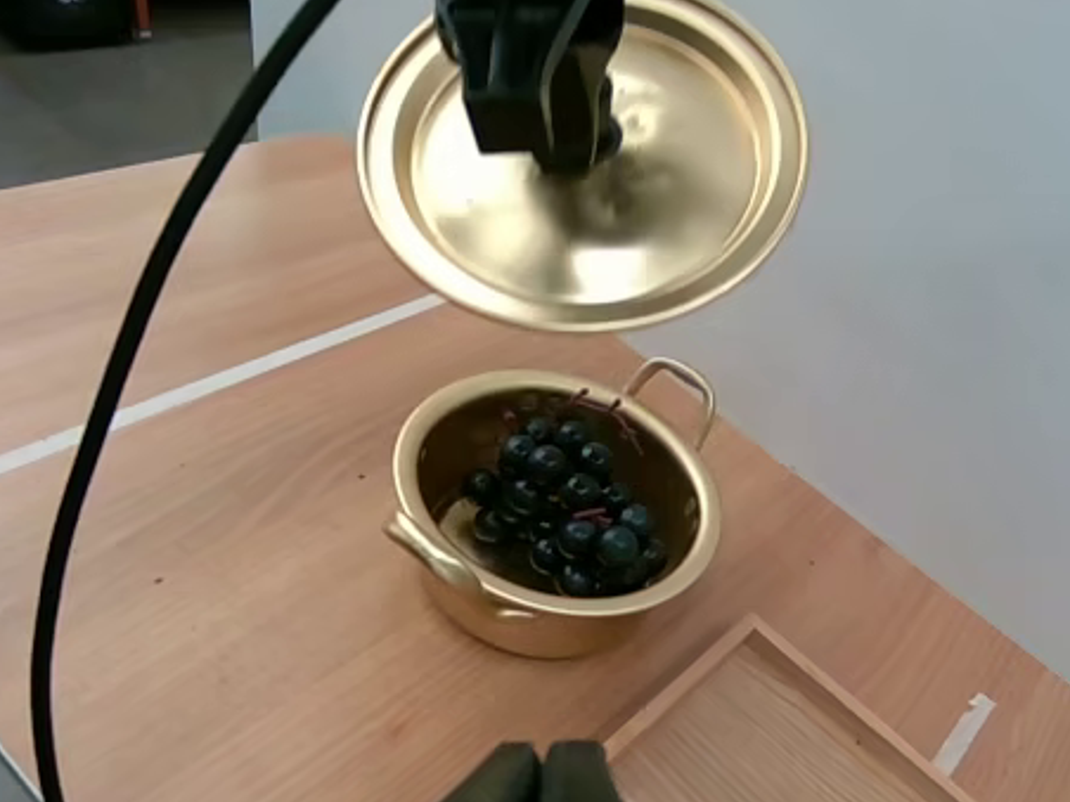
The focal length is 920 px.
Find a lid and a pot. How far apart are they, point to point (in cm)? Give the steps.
Lid: at (623, 247), depth ≈ 35.3 cm
Pot: at (453, 431), depth ≈ 48.5 cm
Difference across the image ≈ 11.0 cm
Depth difference = 48.5 − 35.3 = 13.2 cm
Distance = √(difference across the image² + depth difference²) = √(11.0² + 13.2²) = 17.2 cm
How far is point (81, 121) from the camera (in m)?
1.804
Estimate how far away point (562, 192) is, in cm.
35.2
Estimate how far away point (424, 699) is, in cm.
43.6
